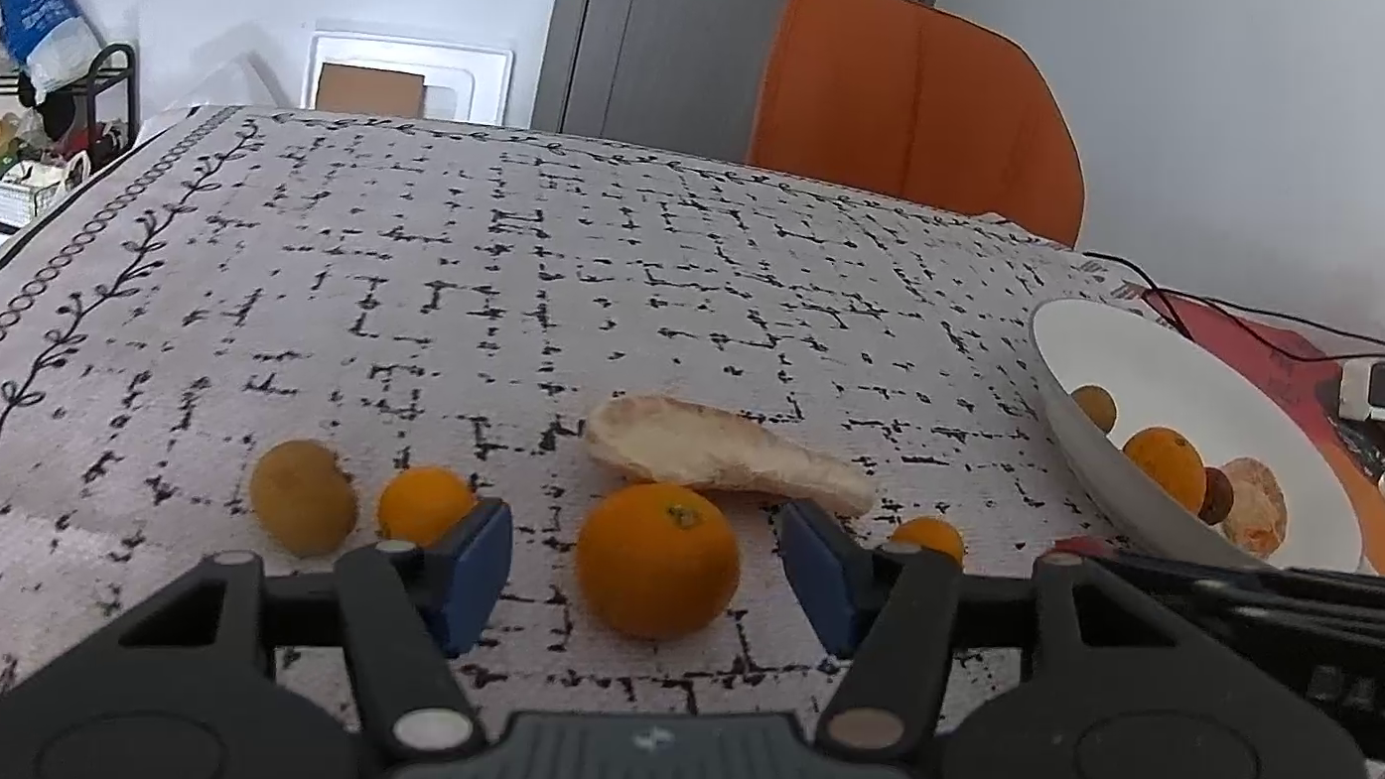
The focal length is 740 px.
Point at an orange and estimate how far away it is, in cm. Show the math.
Pixel: (655, 551)
Edge pixels: (576, 561), (739, 561)
Apparent size = 739 - 576 = 163 px
Real size: about 3.7 cm
Distance = focal length * real size / apparent size = 740 * 3.7 / 163 = 16.8 cm
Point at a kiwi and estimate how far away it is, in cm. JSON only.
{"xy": [308, 506], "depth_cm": 15.4}
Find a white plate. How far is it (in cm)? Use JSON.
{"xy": [1157, 376], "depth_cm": 32.9}
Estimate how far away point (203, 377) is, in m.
0.195
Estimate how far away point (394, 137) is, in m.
0.403
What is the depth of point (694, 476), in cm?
18.4
